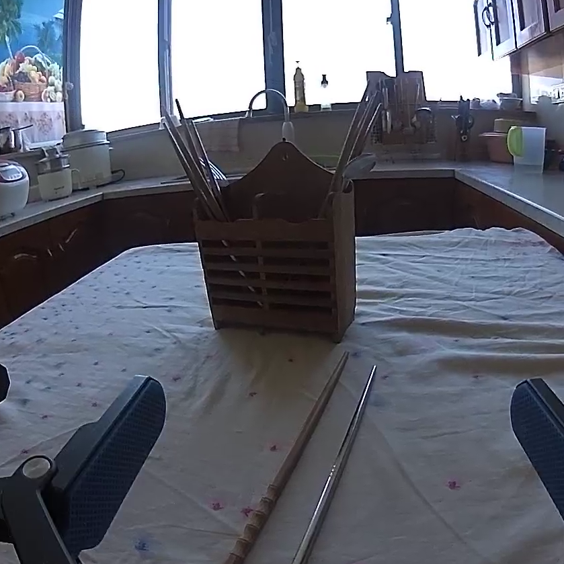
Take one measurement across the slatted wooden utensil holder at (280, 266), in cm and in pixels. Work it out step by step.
True size ≈ 18.9 cm
Opposite edges: (275, 145), (275, 329)
Apparent size = 329 - 145 = 184 px
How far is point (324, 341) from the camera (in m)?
0.385
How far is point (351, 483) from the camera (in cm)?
21.4
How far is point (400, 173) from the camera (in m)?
1.449
